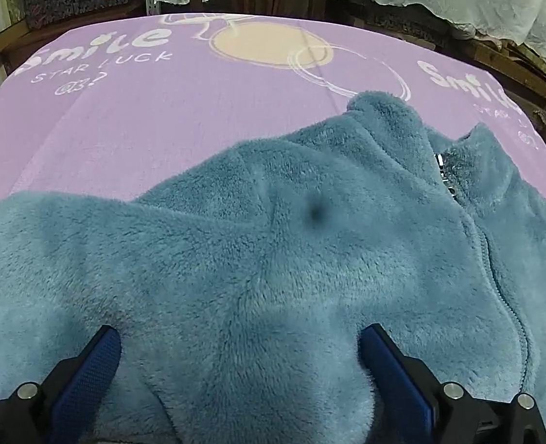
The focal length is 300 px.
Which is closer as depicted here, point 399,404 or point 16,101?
point 399,404

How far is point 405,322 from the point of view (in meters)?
0.107

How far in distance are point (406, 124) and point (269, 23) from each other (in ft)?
1.042

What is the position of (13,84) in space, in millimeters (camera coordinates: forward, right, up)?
(249, -330, 193)

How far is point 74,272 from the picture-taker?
9.3 cm

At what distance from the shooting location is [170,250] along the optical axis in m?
0.101

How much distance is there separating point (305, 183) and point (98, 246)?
97 millimetres

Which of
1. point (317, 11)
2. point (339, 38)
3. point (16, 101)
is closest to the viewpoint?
point (16, 101)

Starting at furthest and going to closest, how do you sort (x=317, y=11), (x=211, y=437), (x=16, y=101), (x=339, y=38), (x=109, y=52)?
(x=317, y=11) → (x=339, y=38) → (x=109, y=52) → (x=16, y=101) → (x=211, y=437)

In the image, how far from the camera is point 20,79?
0.845 ft

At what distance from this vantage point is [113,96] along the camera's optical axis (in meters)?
0.226

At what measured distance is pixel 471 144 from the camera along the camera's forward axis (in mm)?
184

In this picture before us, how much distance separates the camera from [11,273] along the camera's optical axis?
9.2 cm

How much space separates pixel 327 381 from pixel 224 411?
0.109ft

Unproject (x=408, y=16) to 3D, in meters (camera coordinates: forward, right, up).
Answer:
(0.813, 0.510, 0.749)

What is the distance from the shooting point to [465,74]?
0.423 m

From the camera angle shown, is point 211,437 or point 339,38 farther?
point 339,38

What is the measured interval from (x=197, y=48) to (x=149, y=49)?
6.1 centimetres

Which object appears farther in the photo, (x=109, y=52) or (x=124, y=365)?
(x=109, y=52)

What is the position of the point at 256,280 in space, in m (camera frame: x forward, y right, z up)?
(0.102, -0.006, -0.020)

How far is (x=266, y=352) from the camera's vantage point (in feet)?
0.281

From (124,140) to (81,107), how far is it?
85 millimetres

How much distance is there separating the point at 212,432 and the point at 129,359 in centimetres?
3.8
